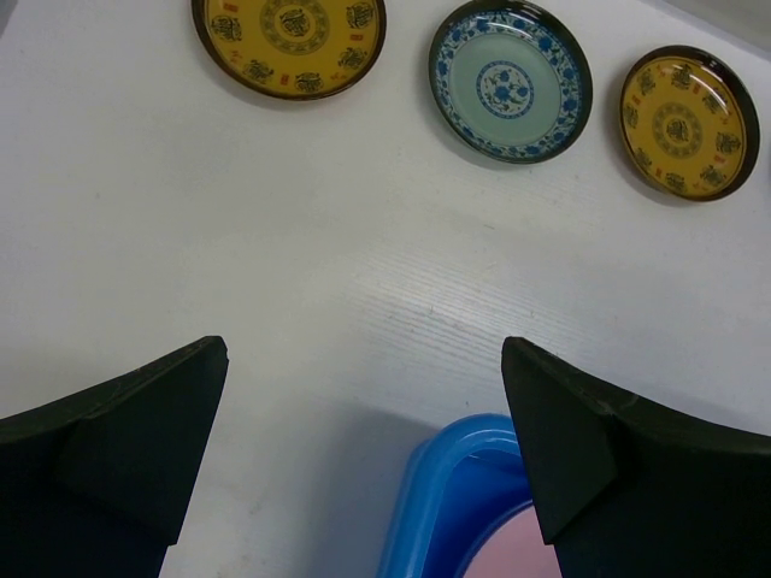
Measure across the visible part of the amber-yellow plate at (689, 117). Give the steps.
True span ~ 14.7 cm
Edges: (690, 47), (690, 199)
Span in the image = 199 - 47 = 152 px
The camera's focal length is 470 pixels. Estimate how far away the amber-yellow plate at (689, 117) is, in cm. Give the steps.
Depth = focal length * true span / span in the image = 470 * 14.7 / 152 = 45.5 cm
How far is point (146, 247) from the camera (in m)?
0.341
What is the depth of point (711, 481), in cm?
5.7
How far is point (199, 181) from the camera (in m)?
0.354
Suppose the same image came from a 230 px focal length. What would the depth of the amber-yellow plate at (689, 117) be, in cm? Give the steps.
Depth = focal length * true span / span in the image = 230 * 14.7 / 152 = 22.2 cm
